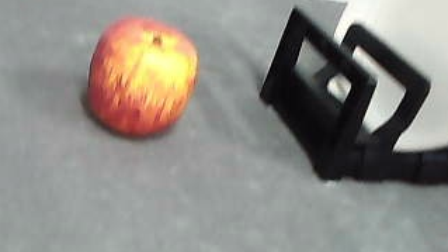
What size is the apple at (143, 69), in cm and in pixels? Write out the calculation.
Physical size: about 7.8 cm
Edge pixels: (123, 132), (159, 23)
Apparent size = sqrt((159 - 123)^2 + (132 - 23)^2) = 115 px
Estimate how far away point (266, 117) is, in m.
0.506
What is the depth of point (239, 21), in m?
0.674
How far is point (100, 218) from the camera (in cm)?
35.4
